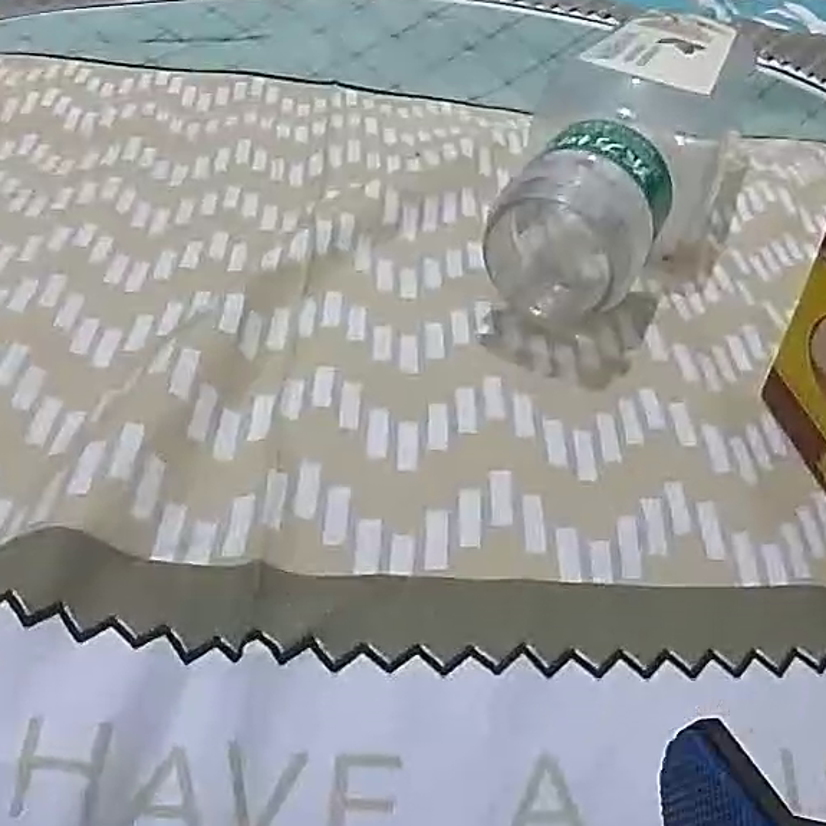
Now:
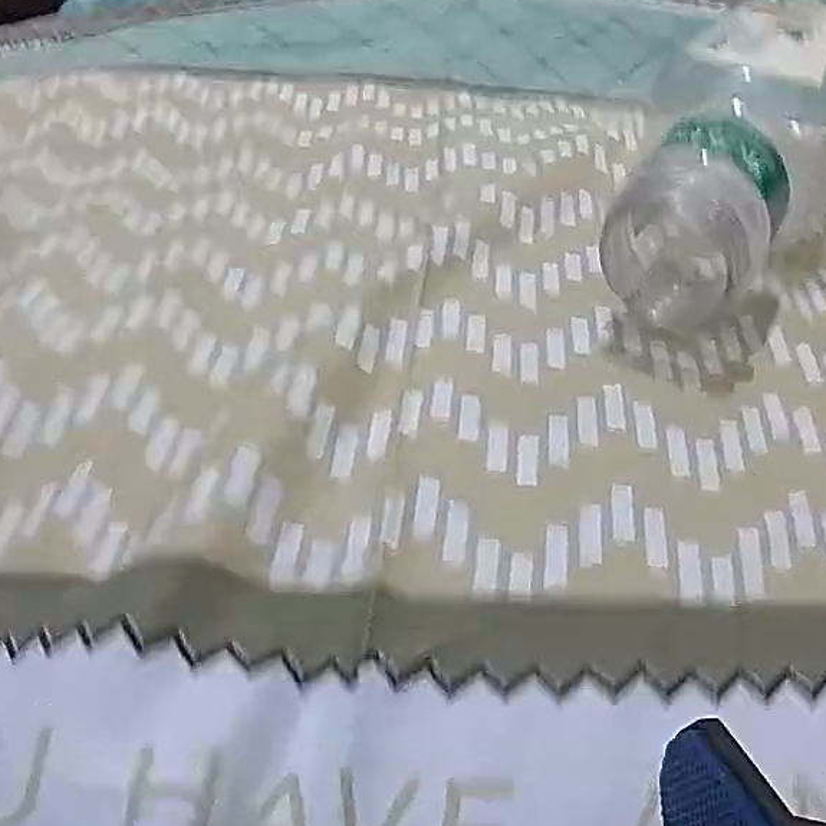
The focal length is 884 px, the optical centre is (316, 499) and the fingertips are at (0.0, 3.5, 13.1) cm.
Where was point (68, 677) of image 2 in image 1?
out of view
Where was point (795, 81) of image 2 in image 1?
[683, 94]
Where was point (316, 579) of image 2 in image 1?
[199, 558]
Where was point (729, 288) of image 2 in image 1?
[609, 287]
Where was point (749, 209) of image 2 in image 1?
[633, 213]
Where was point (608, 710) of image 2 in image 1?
[492, 687]
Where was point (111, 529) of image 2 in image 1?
out of view
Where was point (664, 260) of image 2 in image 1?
[546, 259]
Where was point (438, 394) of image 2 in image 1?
[320, 381]
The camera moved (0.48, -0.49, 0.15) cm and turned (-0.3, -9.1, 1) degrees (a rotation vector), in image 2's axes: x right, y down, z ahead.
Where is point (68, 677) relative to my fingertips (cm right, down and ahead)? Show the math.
Same point in image 1: out of view, so can't triangulate
Estimated depth ≈ 16.0 cm
Right of the camera ≈ -4.7 cm
Down from the camera ≈ 3.4 cm
Offset = (right, down, depth) - fingertips = (-4.7, 3.4, 16.0) - (0.0, 3.5, 13.1) = (-4.7, -0.1, 2.9) cm
If I closed now, would that point be between the fingertips? no
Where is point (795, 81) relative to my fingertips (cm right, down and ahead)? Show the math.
Same point in image 1: (683, 94)
Lens distortion: too large to triangulate
Estimated depth ≈ 21.0 cm
Right of the camera ≈ 14.0 cm
Down from the camera ≈ -12.2 cm
Offset = (right, down, depth) - fingertips = (14.0, -12.2, 21.0) - (0.0, 3.5, 13.1) = (14.0, -15.7, 7.9) cm
If I closed now, would that point be between the fingertips? no
